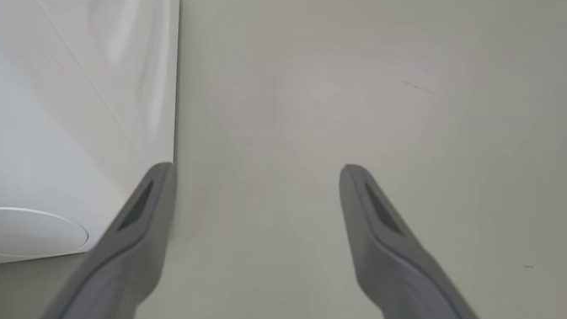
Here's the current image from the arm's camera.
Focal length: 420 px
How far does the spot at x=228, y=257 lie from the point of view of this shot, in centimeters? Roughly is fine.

40 cm

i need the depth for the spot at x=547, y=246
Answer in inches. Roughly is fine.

15 in

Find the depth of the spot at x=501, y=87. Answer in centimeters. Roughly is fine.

50 cm

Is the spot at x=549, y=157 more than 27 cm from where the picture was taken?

yes

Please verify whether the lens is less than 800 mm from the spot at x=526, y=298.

yes

